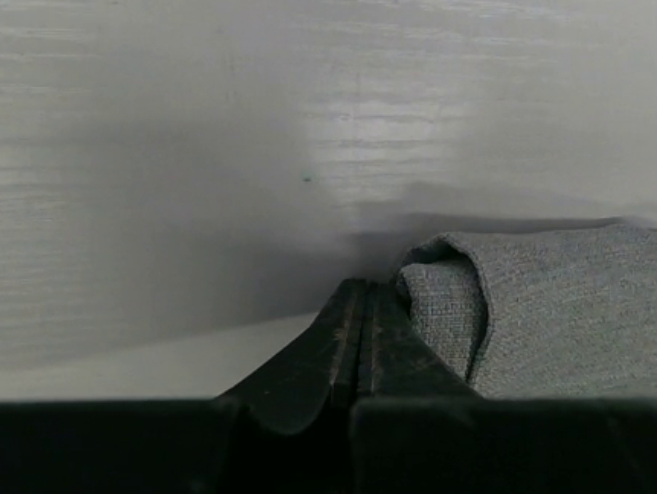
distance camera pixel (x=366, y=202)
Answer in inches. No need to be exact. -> 5 inches.
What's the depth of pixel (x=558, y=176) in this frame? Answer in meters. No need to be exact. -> 0.15 meters.
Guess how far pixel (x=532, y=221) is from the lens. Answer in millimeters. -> 153 millimeters.
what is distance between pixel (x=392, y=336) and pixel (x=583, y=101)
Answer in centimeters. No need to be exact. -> 8 centimeters.
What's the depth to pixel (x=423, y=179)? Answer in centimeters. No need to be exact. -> 14 centimeters.
